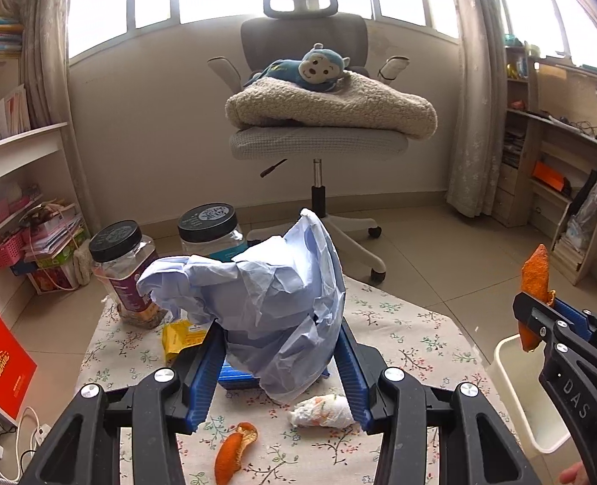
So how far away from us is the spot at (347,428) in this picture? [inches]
10in.
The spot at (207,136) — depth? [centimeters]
108cm.
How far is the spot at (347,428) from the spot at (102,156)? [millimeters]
1390mm.
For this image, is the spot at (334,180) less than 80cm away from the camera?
Nope.
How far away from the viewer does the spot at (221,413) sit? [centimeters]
26cm.
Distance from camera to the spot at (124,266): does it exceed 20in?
Nope.
